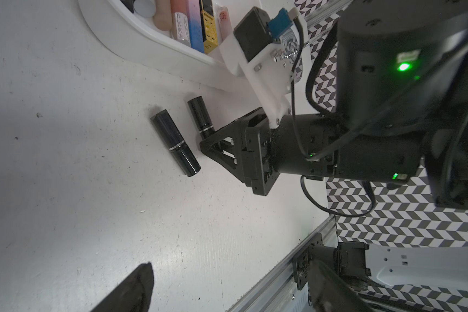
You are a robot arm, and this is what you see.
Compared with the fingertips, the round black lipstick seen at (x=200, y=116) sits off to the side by 1.1 inches to the left.
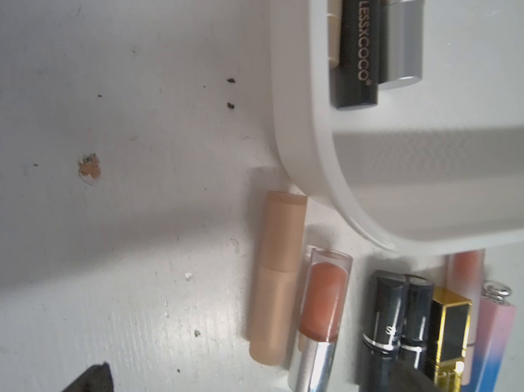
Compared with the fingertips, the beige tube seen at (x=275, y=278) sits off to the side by 0.8 inches to the right.
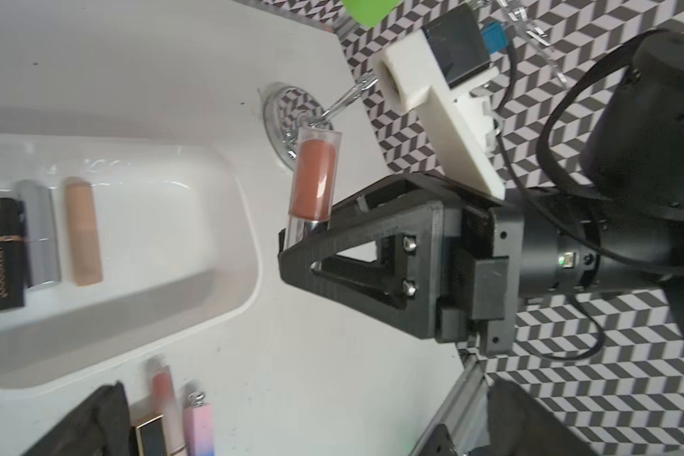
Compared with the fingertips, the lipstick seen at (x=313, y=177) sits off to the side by 0.5 inches to the right.
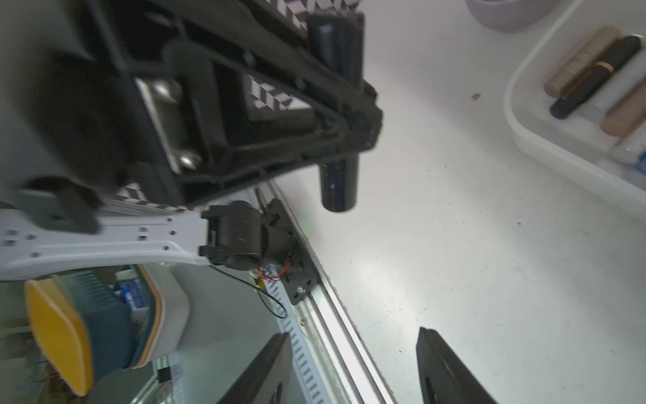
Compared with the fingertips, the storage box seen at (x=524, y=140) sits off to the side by 6.8 inches to the right.
